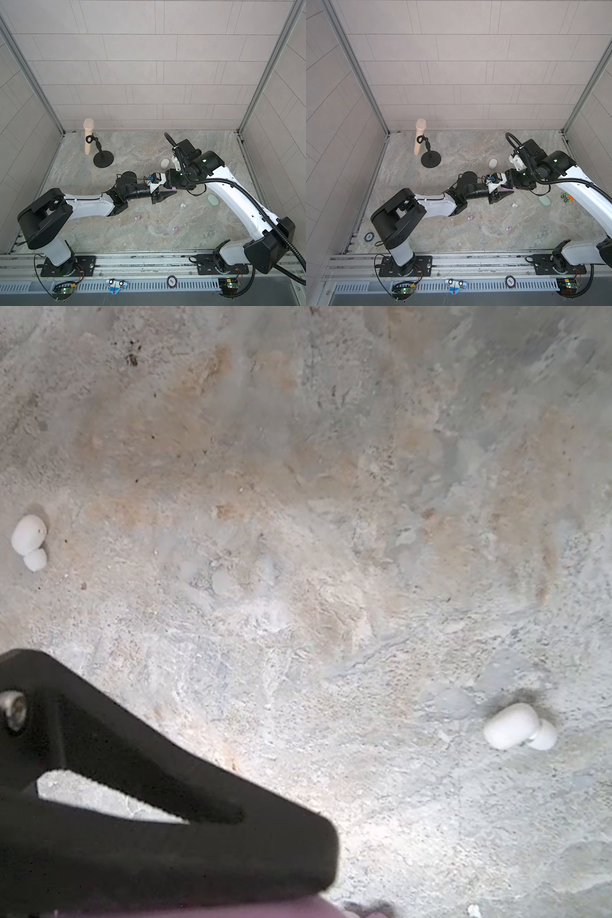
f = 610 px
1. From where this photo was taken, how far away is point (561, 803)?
The distance between the lens and point (561, 803) is 285 millimeters.
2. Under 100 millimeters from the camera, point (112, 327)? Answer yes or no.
No.
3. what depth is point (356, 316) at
Relative to the camera, point (356, 316) sits at a depth of 283 millimeters.
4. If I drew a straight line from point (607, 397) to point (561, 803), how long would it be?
The real-world distance between point (607, 397) and point (561, 803) is approximately 155 millimeters.
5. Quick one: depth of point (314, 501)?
Point (314, 501) is at a depth of 293 millimeters.
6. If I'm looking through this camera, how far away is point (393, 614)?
The camera sees point (393, 614) at a depth of 291 millimeters.
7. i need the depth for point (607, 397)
The picture puts point (607, 397) at a depth of 270 millimeters.
